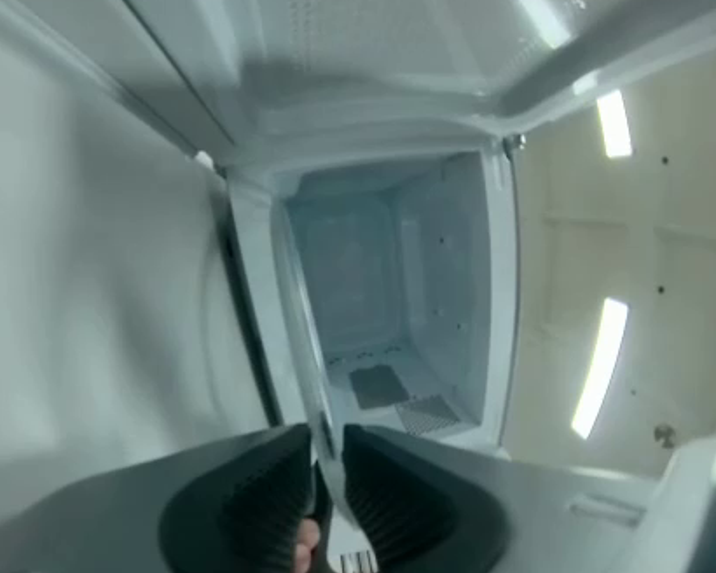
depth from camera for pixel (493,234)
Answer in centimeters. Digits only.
21.4
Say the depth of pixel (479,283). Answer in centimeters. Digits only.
24.4
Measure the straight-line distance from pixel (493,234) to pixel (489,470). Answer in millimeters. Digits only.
192
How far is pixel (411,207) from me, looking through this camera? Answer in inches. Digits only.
15.5
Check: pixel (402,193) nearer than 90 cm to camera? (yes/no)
Yes
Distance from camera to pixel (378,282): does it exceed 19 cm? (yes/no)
Yes
